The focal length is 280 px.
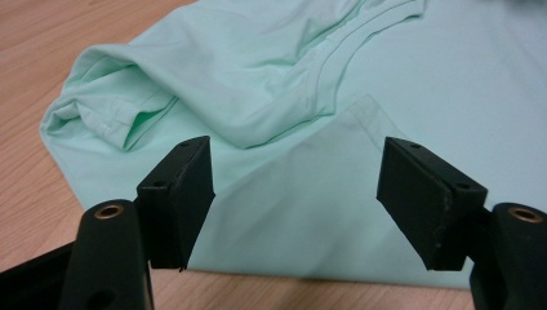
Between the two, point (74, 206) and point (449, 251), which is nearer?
point (449, 251)

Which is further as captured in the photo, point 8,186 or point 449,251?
point 8,186

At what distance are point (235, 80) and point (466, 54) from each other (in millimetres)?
155

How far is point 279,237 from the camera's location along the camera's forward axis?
0.130 meters

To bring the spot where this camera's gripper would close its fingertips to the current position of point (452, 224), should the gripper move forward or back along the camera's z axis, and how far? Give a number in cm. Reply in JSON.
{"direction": "back", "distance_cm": 4.4}

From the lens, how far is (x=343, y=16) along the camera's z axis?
0.686 feet

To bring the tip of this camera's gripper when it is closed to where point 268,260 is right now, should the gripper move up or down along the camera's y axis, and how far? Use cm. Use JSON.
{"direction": "down", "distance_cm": 3.9}

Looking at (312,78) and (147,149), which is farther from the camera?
(312,78)

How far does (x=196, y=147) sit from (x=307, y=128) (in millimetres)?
81

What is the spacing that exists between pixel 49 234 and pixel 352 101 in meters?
0.174

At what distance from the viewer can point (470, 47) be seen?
190mm

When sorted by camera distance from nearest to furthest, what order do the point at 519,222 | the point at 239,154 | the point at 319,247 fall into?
1. the point at 519,222
2. the point at 319,247
3. the point at 239,154

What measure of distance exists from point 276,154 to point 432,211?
8.9cm

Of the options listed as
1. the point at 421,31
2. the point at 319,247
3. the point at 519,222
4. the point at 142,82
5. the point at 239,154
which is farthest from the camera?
the point at 421,31

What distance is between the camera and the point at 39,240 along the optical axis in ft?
0.432

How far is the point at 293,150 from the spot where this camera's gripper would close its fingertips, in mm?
40

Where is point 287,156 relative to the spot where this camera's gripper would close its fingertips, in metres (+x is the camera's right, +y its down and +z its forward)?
(-0.002, -0.007, 0.037)

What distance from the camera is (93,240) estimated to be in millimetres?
59

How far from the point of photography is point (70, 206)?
14.0 cm

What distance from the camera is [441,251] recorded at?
72 millimetres

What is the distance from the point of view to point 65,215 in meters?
0.138

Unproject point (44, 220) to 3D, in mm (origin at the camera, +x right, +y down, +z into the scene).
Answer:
(-113, 32, 137)

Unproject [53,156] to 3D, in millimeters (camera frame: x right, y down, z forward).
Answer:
(-121, 1, 153)

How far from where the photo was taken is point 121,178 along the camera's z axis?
14.6 cm

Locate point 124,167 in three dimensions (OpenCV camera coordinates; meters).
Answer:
(-0.080, 0.006, 0.150)
